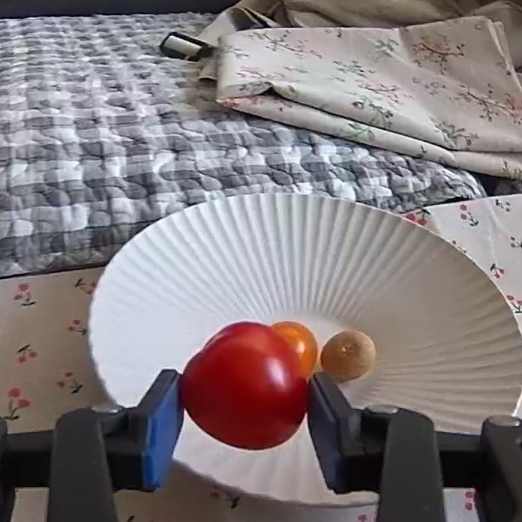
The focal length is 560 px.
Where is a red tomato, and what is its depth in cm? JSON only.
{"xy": [247, 386], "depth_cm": 13.9}
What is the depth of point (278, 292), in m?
0.325
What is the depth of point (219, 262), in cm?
32.4
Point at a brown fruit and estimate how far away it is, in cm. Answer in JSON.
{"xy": [348, 352], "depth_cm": 27.2}
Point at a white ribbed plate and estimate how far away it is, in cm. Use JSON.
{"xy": [224, 259], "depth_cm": 32.7}
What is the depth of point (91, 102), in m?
0.421
